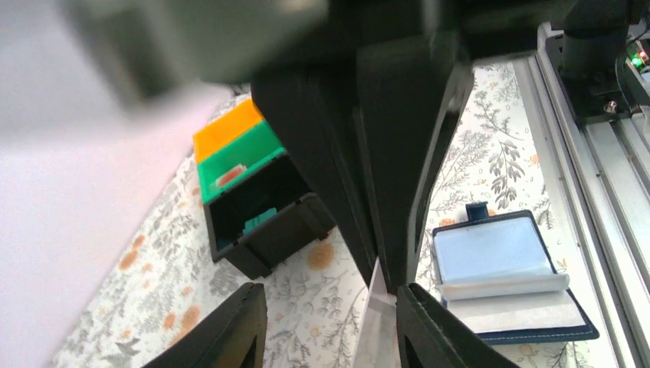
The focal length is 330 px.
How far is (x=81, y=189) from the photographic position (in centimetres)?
58.7

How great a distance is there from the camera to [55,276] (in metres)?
0.538

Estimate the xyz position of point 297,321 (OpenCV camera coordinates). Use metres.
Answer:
(-0.034, 0.161, 0.384)

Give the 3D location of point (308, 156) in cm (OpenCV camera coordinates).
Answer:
(-0.5, -0.8, 9.4)

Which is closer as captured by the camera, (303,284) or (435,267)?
(435,267)

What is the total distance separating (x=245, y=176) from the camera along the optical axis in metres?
0.483

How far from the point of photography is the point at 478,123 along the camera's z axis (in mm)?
470

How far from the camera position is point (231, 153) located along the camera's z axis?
58.0cm

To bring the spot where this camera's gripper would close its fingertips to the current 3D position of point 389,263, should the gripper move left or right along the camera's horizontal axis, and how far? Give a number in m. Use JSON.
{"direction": "right", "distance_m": 0.018}

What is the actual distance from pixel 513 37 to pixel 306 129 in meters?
0.068

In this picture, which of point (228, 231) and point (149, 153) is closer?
point (228, 231)

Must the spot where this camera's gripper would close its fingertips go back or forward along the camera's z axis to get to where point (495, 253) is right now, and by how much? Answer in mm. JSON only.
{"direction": "forward", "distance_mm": 228}

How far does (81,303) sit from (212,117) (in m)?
0.508

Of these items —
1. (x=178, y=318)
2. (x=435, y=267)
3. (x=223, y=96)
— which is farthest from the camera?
(x=223, y=96)

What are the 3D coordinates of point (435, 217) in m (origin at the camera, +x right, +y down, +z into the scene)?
(0.131, 0.041, 0.398)

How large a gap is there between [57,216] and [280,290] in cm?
41.9

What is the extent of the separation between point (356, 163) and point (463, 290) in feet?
0.849

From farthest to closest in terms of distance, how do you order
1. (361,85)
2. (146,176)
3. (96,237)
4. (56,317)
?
1. (146,176)
2. (96,237)
3. (56,317)
4. (361,85)

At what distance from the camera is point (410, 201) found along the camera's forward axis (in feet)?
0.292

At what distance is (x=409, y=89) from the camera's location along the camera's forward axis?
7.2 centimetres

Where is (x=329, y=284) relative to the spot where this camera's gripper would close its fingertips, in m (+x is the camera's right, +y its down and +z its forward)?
(0.002, 0.088, 0.303)

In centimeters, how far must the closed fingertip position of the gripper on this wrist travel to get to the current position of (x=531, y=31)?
9.8

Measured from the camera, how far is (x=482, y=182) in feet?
1.323

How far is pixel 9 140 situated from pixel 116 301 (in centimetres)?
29.9

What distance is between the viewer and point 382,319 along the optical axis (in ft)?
0.347

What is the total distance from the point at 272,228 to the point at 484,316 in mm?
242

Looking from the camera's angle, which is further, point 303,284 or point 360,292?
point 303,284
